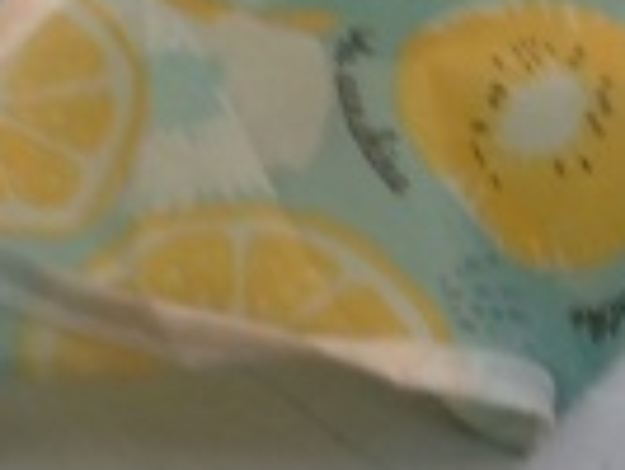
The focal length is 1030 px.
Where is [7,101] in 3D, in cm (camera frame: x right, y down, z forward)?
(-4.5, -2.0, 14.5)

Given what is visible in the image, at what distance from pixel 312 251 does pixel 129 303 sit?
0.03 metres

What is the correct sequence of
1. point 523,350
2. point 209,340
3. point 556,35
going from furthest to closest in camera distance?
point 556,35 > point 523,350 > point 209,340

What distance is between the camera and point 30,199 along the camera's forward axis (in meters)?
0.14

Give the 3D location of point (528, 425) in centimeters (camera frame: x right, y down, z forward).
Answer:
(3.0, 2.7, 15.9)

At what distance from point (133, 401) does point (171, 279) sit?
30mm

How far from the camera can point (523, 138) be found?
0.16 meters

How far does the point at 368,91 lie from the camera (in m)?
0.16

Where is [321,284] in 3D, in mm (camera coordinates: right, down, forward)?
(1, 7, 141)

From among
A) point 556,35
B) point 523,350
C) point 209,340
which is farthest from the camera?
point 556,35

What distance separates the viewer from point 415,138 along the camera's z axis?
0.515ft

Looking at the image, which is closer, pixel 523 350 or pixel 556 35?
pixel 523 350

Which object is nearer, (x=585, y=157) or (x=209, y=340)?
(x=209, y=340)

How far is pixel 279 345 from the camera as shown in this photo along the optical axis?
132mm

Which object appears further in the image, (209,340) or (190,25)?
(190,25)

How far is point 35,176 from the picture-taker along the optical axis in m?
0.14

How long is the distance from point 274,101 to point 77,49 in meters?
0.03

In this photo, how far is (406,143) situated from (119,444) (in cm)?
6.2

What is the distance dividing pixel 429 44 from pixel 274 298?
5.2 cm

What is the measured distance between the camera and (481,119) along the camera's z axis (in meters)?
0.16

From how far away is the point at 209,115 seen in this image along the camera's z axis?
0.499 feet

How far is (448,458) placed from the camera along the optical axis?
0.16 metres

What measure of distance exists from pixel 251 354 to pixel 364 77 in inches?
2.00
